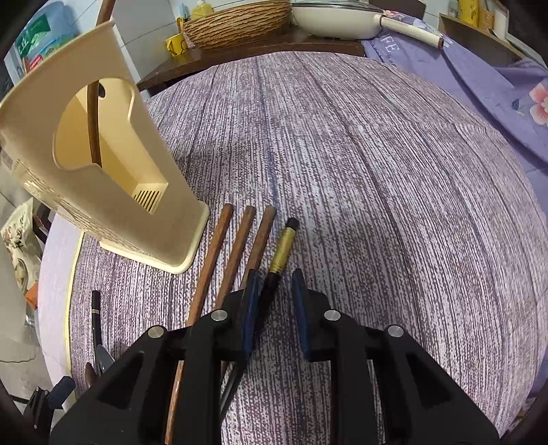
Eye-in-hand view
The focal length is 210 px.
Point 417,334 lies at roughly 3.7 in from the camera.
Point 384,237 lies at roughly 5.2 in from the camera.
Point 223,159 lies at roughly 7.7 in from the camera.
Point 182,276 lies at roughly 5.6 in from the camera.
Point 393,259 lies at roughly 4.8 in from the camera.
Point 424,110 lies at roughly 7.8 in from the camera.
